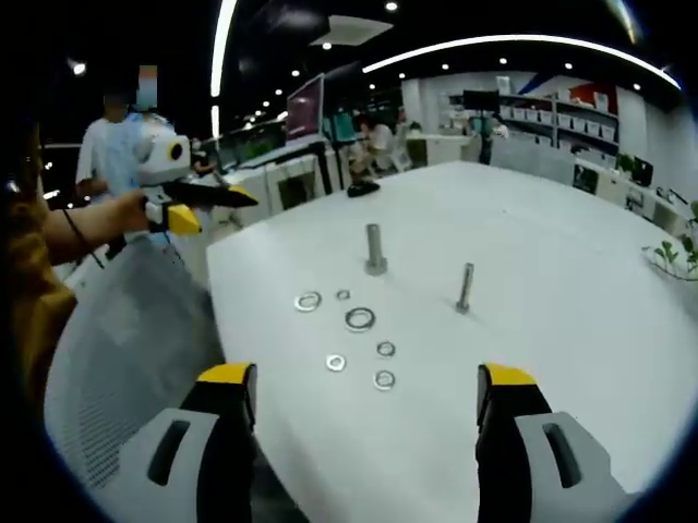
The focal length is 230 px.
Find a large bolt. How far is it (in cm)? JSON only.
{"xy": [376, 264], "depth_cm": 31.4}
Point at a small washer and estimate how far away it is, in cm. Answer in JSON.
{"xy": [384, 380], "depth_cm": 18.3}
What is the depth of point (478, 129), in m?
3.030
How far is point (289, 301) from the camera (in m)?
0.291
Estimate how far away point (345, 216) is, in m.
0.519
